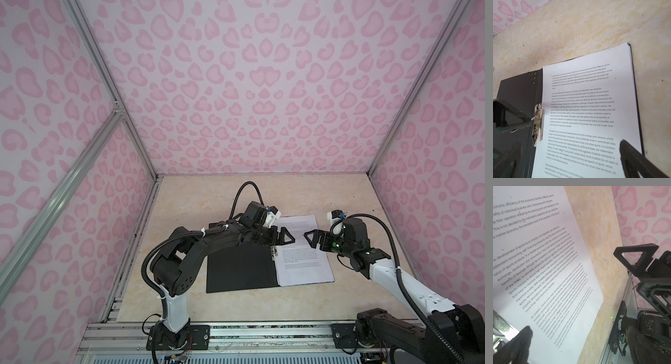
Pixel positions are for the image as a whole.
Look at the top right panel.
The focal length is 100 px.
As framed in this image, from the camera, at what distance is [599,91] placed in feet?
0.662

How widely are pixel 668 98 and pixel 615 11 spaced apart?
0.674 ft

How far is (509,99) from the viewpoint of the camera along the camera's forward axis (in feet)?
1.076

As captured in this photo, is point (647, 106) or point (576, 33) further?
point (576, 33)

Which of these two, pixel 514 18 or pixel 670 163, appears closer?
pixel 670 163

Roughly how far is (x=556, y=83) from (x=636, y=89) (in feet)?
0.564

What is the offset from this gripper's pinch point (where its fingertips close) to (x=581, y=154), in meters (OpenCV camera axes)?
(0.011, 0.061, 0.090)

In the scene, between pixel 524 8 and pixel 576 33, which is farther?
pixel 524 8

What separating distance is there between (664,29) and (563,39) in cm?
23.0

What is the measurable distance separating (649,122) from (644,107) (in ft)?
0.071

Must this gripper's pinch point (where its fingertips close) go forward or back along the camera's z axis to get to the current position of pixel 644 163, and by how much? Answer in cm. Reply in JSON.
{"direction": "back", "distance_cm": 2.2}

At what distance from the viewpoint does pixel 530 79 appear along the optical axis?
31.0 centimetres

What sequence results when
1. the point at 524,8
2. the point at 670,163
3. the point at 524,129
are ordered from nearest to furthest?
1. the point at 670,163
2. the point at 524,129
3. the point at 524,8

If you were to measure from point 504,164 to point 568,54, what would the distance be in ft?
0.820

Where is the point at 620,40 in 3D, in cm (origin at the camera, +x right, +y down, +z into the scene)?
(7.9, -9.5, 22.1)

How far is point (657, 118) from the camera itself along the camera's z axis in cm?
16.2

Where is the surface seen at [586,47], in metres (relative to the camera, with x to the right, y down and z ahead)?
(0.010, -0.097, 0.253)

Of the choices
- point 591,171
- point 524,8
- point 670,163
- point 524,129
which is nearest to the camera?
point 670,163

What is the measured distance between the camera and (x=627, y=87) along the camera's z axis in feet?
0.621

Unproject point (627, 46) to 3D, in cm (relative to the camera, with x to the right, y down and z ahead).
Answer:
(8.8, -7.8, 20.9)

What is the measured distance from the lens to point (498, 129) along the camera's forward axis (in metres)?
0.184

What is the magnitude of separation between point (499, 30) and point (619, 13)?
0.728 metres

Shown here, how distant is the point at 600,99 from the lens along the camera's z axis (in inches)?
7.76

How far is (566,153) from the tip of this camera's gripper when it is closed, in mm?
124

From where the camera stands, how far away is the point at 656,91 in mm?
172

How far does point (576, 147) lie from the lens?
19.0cm

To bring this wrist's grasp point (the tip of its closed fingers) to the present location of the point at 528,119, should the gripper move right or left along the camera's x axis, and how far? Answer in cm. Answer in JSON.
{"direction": "left", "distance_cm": 9.6}
